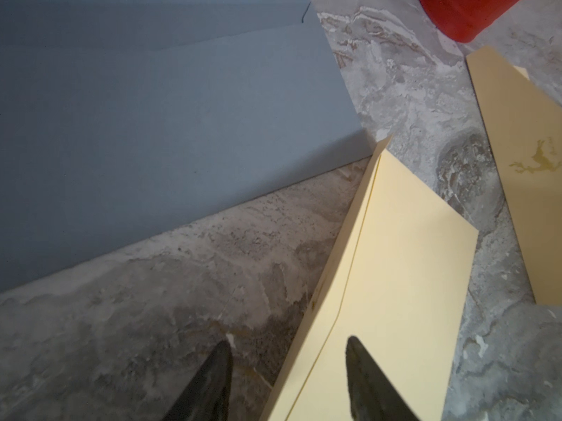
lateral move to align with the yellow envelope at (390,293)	right: 6.2 cm
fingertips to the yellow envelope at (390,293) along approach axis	4.8 cm
